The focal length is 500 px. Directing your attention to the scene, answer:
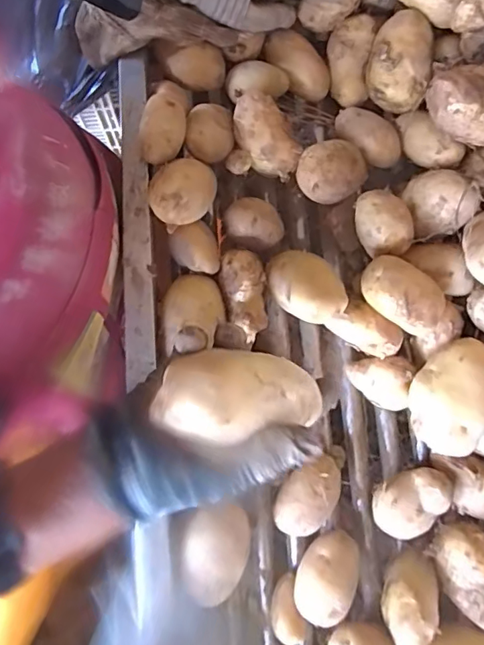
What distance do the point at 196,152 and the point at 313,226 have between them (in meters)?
0.140

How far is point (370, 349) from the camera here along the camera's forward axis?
46.4cm

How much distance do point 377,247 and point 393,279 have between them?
38mm

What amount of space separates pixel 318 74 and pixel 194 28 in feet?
0.439

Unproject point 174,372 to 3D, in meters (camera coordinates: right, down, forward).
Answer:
(-0.041, 0.026, 0.308)

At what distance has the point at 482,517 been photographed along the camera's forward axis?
1.565ft

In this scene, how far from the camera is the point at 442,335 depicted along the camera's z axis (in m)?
0.467

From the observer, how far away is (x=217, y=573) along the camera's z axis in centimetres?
44.0

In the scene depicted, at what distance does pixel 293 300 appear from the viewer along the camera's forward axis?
44.2 cm

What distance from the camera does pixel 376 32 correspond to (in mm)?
451

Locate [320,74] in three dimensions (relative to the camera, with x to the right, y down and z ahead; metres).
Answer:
(0.078, -0.251, 0.472)

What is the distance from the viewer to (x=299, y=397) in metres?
0.317

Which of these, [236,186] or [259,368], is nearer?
[259,368]

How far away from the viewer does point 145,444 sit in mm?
326

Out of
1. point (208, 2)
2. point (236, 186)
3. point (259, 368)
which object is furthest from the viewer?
point (236, 186)

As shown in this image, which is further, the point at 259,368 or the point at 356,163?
the point at 356,163

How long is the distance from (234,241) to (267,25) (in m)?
0.208

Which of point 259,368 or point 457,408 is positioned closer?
point 259,368

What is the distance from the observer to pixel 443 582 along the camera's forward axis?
471mm

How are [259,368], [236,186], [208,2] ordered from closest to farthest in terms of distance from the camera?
[259,368] < [208,2] < [236,186]

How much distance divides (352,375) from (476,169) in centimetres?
21.9

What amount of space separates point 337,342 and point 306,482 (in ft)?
0.415

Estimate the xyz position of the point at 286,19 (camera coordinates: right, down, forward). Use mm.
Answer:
(44, -294, 443)
